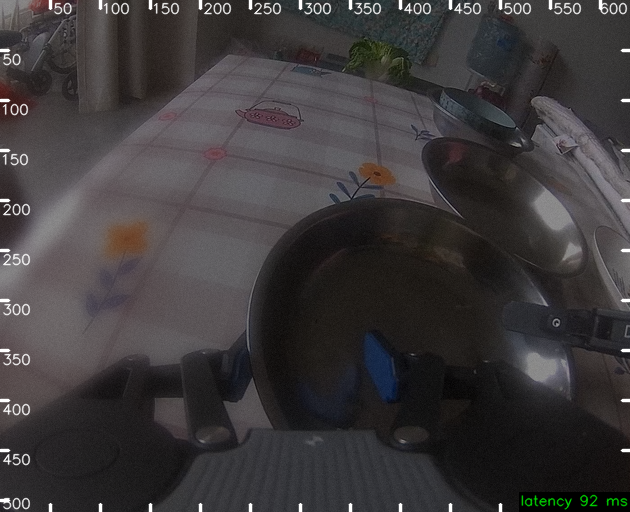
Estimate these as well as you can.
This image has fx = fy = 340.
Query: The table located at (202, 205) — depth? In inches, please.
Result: ~9.3 inches
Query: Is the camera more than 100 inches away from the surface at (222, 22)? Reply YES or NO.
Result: NO
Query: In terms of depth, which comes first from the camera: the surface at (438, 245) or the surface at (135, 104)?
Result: the surface at (438, 245)
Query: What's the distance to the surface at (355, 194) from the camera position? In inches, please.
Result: ~11.0 inches
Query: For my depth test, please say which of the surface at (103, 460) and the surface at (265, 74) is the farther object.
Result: the surface at (265, 74)
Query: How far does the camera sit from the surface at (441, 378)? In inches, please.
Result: ~3.3 inches
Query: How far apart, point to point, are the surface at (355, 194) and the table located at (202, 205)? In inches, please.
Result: ~5.0 inches
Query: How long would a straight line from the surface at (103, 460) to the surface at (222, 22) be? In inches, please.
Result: ~81.9 inches
